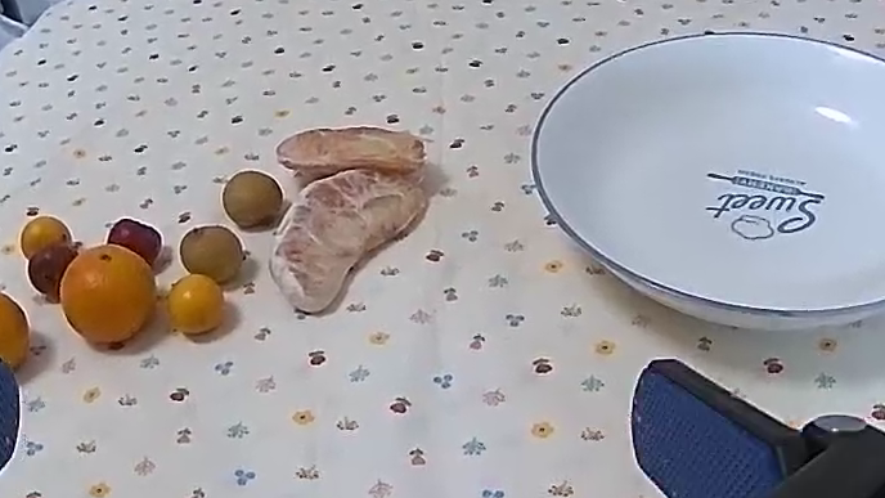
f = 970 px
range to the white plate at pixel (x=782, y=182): 16 inches
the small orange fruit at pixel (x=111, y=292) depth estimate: 15 inches
